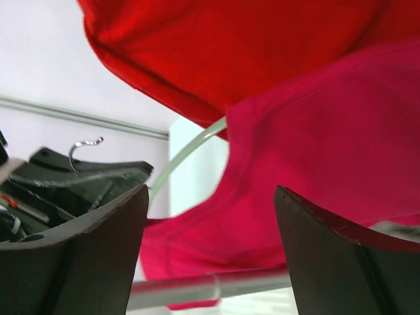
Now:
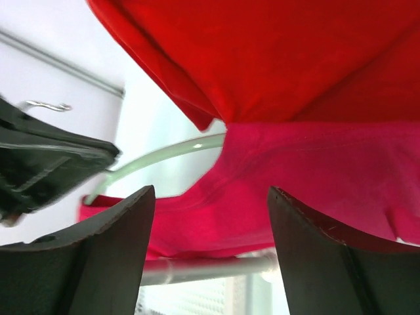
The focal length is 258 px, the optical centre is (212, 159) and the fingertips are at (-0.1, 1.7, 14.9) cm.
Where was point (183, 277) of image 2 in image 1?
[233, 290]
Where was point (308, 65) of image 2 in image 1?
[303, 54]
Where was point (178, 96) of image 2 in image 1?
[196, 119]
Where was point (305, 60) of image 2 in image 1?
[298, 51]
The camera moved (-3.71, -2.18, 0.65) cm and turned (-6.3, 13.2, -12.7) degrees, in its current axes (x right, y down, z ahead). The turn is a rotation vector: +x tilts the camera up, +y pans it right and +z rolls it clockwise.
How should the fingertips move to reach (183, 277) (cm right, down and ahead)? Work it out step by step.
In image 1: (233, 290)
Lens distortion: small
Corrected for the turn = (233, 290) rotated by (6.3, -13.2, 12.7) degrees = (148, 253)
Disparity in x = 148 − 183 = -35 px
Pixels from centre = 148 − 212 = -64 px
Depth = (focal length × move right − pixels from centre × move ahead) ÷ disparity = (258 × (-3.71) − (-64) × 0.65) ÷ (-35) = (-957.18 − (-41.6)) ÷ (-35) = -915.58 ÷ (-35) = 26.2 cm
Right of the camera ≈ -3.0 cm
Down from the camera ≈ 12.1 cm
Offset = (right, down, depth) − fingertips = (-3.0, 12.1, 26.2) − (-0.1, 1.7, 14.9) = (-2.9, 10.4, 11.3) cm
Between the fingers? no
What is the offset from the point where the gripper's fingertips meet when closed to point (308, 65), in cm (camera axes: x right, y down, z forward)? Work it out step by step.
In image 1: (303, 54)
Lens distortion: small
Corrected for the turn = (303, 54) rotated by (6.3, -13.2, 12.7) degrees = (266, 44)
Disparity in x = 266 − 308 = -42 px
Pixels from centre = 266 − 212 = 54 px
Depth = (focal length × move right − pixels from centre × move ahead) ÷ disparity = (258 × (-3.71) − 54 × 0.65) ÷ (-42) = (-957.18 − 35.1) ÷ (-42) = -992.28 ÷ (-42) = 23.6 cm
Right of the camera ≈ 8.9 cm
Down from the camera ≈ -8.7 cm
Offset = (right, down, depth) − fingertips = (8.9, -8.7, 23.6) − (-0.1, 1.7, 14.9) = (9.0, -10.4, 8.7) cm
Between the fingers? no
